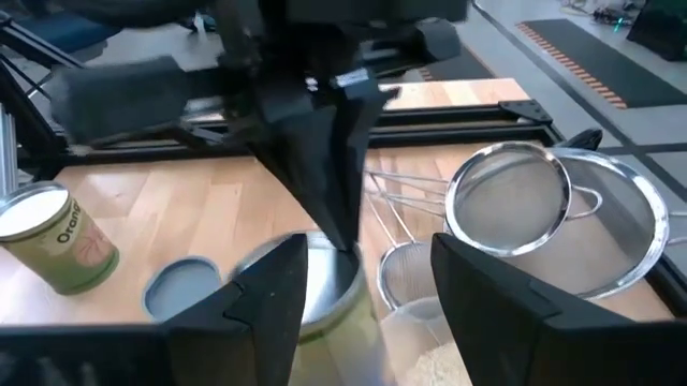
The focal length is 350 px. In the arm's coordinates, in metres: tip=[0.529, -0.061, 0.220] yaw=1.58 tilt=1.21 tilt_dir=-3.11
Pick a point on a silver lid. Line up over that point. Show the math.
Silver lid: pixel (34, 203)
Where the gripper would land: (373, 353)
Gap right in the image ~ -0.306 m
Gap up in the image ~ 0.164 m
Image right, in the arm's axes = (cos(yaw), sin(yaw)) = (cos(1.58), sin(1.58)) = (-0.009, 1.000)
Image up, in the arm's axes = (-sin(yaw), cos(yaw)) = (-1.000, -0.009)
Move = gap right * image right + gap up * image up = -0.306 * (-0.009, 1.000) + 0.164 * (-1.000, -0.009) = (-0.161, -0.307) m
Goal = tip + move = (0.529, -0.061) + (-0.161, -0.307) = (0.368, -0.368) m
Distance to move = sqrt((-0.161)**2 + (-0.307)**2) = 0.347 m
Lined up before the move (within 0.02 m)? 0.347 >= 0.02, so no
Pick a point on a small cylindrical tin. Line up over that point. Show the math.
Small cylindrical tin: pixel (54, 237)
Where the gripper would land: (373, 353)
Gap right in the image ~ -0.281 m
Gap up in the image ~ 0.137 m
Image right, in the arm's axes = (cos(yaw), sin(yaw)) = (cos(1.58), sin(1.58)) = (-0.009, 1.000)
Image up, in the arm's axes = (-sin(yaw), cos(yaw)) = (-1.000, -0.009)
Move = gap right * image right + gap up * image up = -0.281 * (-0.009, 1.000) + 0.137 * (-1.000, -0.009) = (-0.134, -0.282) m
Goal = tip + move = (0.529, -0.061) + (-0.134, -0.282) = (0.395, -0.343) m
Distance to move = sqrt((-0.134)**2 + (-0.282)**2) = 0.312 m
Lined up before the move (within 0.02 m)? 0.312 >= 0.02, so no
